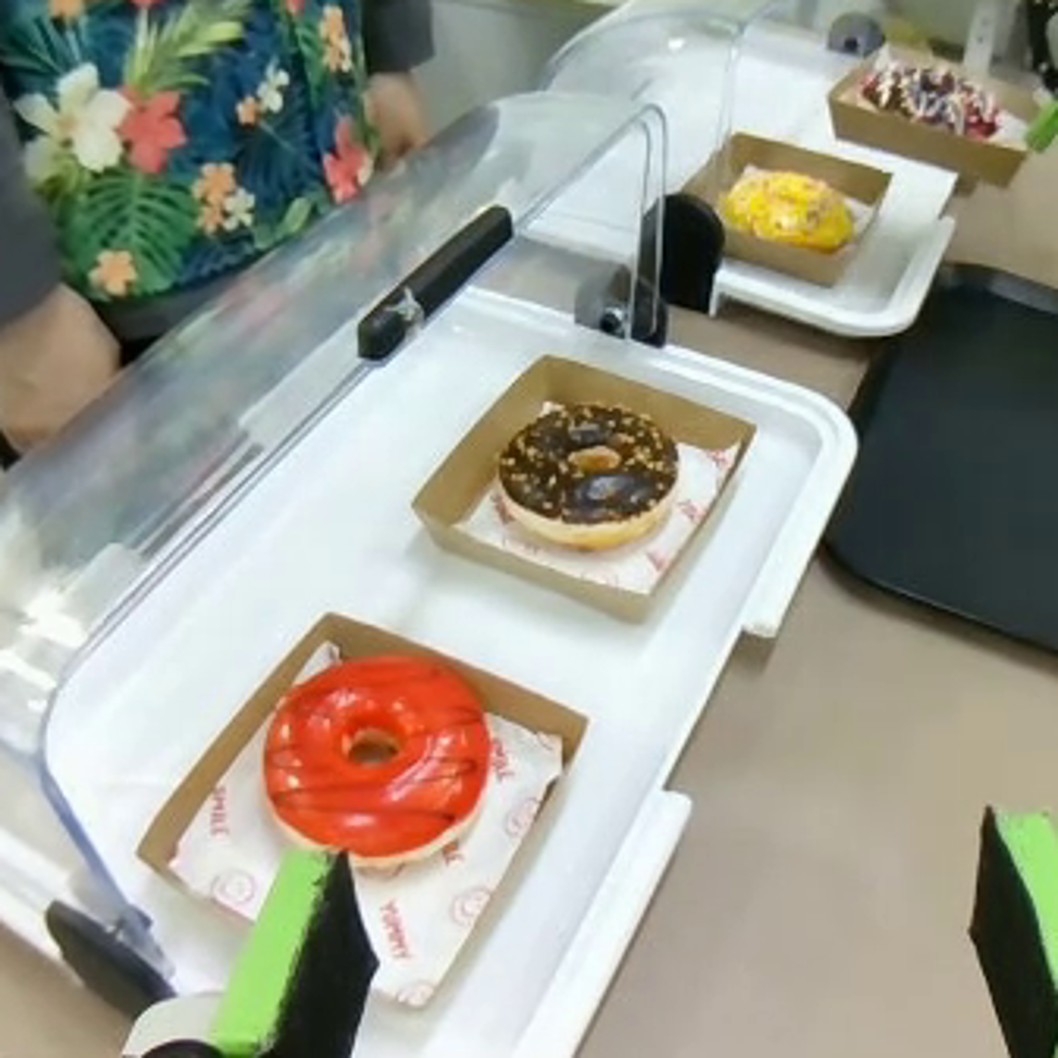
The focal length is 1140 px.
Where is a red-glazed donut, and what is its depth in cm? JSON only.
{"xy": [378, 748], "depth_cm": 45.8}
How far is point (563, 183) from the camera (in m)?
0.47
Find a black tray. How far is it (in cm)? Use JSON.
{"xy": [1056, 485], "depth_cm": 64.4}
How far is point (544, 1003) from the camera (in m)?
0.39
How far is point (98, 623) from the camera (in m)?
0.30
